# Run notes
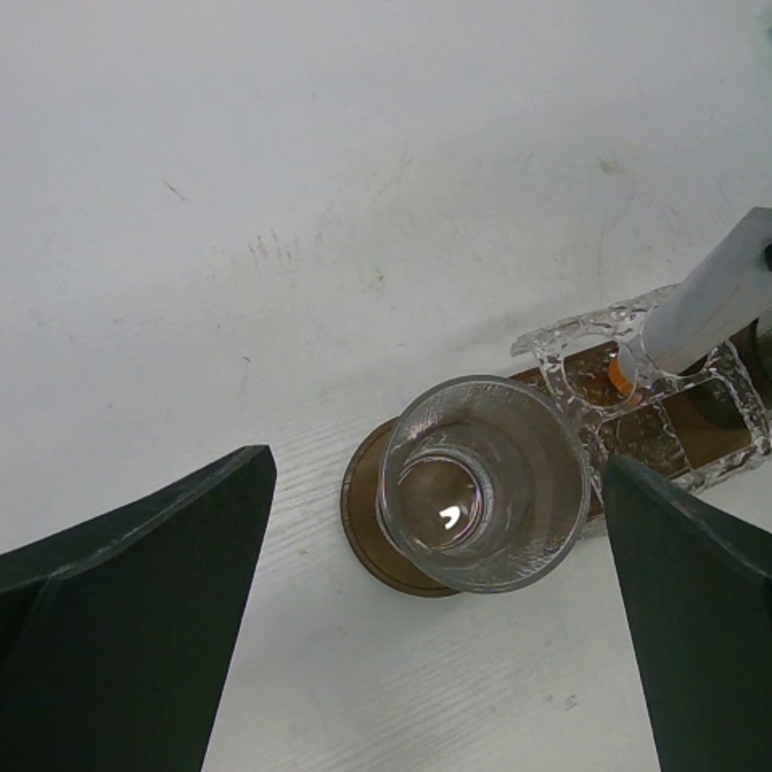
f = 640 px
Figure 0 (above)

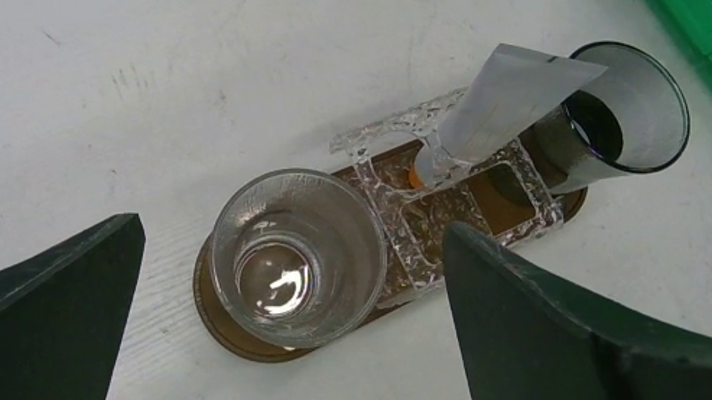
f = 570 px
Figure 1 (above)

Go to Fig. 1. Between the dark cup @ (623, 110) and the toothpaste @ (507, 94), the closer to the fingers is the toothpaste.
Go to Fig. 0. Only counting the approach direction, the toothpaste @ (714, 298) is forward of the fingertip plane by 10.8 centimeters.
